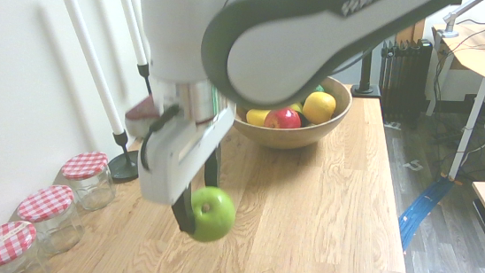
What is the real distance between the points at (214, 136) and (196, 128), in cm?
5.9
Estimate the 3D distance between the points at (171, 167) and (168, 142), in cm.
2.7
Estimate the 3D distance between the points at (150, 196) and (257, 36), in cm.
21.6
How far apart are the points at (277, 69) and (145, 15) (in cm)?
16.3
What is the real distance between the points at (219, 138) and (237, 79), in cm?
22.2
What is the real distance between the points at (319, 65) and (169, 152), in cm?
17.7
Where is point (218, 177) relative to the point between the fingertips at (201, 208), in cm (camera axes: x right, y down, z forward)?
2.2, -4.2, 1.6
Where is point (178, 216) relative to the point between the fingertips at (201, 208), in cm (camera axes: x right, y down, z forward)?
-2.1, -0.3, -5.0
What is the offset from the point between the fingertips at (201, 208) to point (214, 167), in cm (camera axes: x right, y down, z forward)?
1.9, -6.0, 0.1
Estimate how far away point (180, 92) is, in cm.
36.7
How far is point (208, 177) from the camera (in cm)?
52.2
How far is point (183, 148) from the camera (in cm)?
38.5
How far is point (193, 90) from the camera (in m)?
0.37
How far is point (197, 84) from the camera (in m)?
0.37
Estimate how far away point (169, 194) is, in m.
0.37
